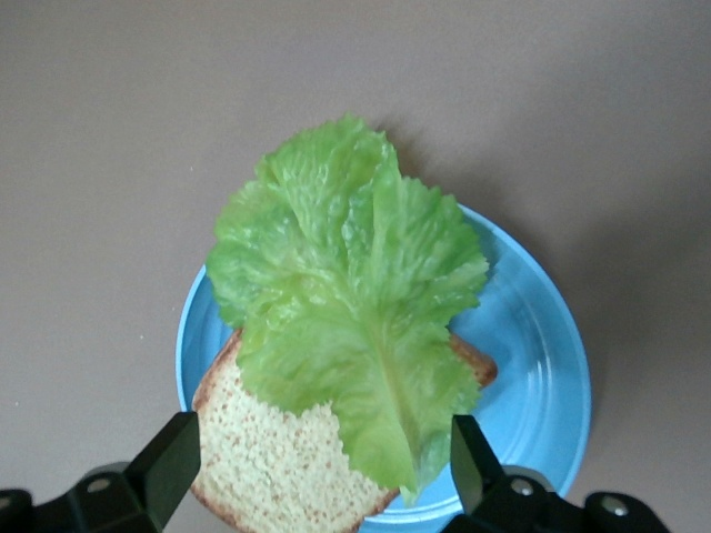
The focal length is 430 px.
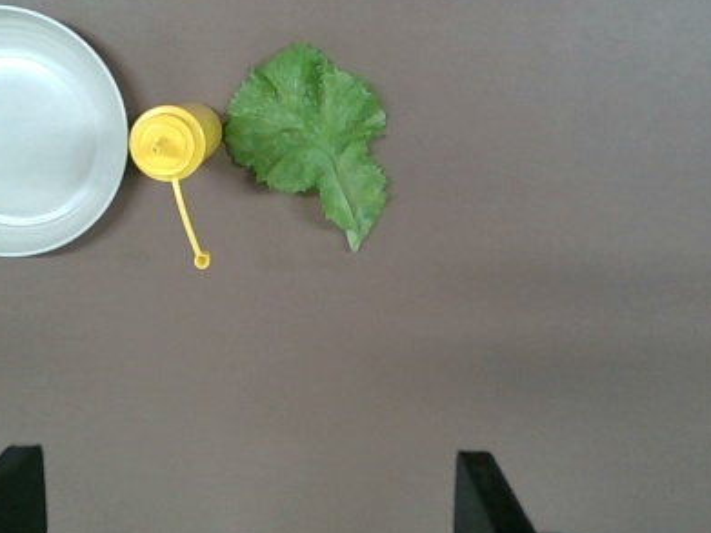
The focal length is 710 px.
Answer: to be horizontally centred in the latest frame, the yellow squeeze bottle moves right.
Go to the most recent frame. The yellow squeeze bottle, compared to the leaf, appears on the left side in the image.
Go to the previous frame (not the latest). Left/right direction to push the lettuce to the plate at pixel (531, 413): right.
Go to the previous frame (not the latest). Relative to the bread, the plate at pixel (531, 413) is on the right in the image.
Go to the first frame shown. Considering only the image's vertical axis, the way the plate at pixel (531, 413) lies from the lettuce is down.
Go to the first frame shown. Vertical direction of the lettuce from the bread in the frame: up
